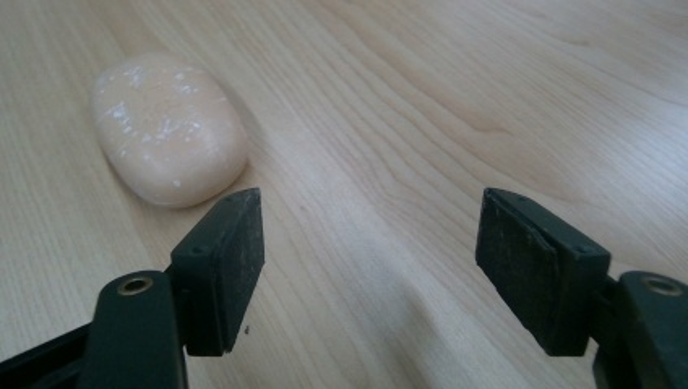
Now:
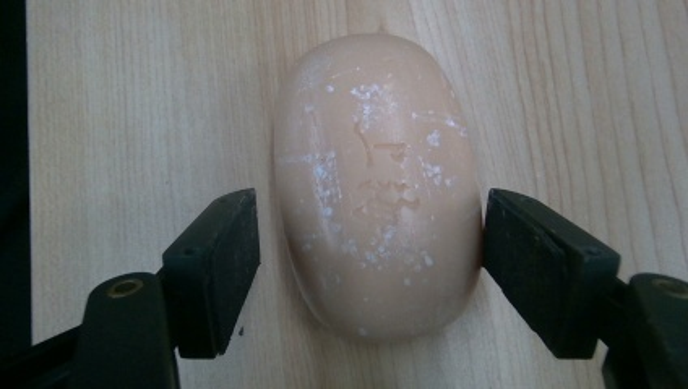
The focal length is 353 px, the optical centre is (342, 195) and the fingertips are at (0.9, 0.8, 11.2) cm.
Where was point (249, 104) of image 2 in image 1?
[79, 130]
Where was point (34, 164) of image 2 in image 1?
out of view
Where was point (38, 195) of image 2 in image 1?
out of view
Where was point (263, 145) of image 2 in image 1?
[96, 146]
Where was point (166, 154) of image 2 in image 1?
[22, 179]
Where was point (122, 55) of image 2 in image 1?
out of view
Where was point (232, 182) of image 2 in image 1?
[79, 173]
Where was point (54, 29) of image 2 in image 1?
out of view
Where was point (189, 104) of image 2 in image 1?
[34, 146]
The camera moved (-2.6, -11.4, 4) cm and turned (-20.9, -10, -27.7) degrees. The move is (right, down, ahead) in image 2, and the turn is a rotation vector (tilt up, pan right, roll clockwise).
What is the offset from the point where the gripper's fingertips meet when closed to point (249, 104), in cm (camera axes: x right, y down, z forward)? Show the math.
In image 1: (79, 130)
Lens distortion: small
Without the rotation = (79, 130) rotated by (20.9, 10, 27.7) degrees = (216, -120)
Disparity in y = -120 - 104 = -224 px
Pixels from centre = -120 - 195 = -315 px
Depth = (focal length * move down - pixels from centre * move ahead) / disparity = (353 * (-11.4) - (-315) * 4) / (-224) = (-4024.2 - (-1260)) / (-224) = -2764.2 / (-224) = 12.3 cm
Right of the camera = (x - centre x) * depth / focal length = (249 - 342) * 12.3 / 353 = -3.2 cm
Down from the camera = (y - centre y) * depth / focal length = (104 - 195) * 12.3 / 353 = -3.2 cm
Offset = (right, down, depth) - fingertips = (-3.2, -3.2, 12.3) - (0.9, 0.8, 11.2) = (-4.1, -4.0, 1.1) cm
Between the fingers? no
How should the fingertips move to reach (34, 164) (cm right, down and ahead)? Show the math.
In image 1: out of view, so can't triangulate
Depth ≈ 12.0 cm
Right of the camera = (x - centre x) * depth / focal length = (34 - 342) * 12.0 / 353 = -10.5 cm
Down from the camera = (y - centre y) * depth / focal length = (164 - 195) * 12.0 / 353 = -1.1 cm
Offset = (right, down, depth) - fingertips = (-10.5, -1.1, 12.0) - (0.9, 0.8, 11.2) = (-11.4, -1.9, 0.8) cm
Between the fingers? no
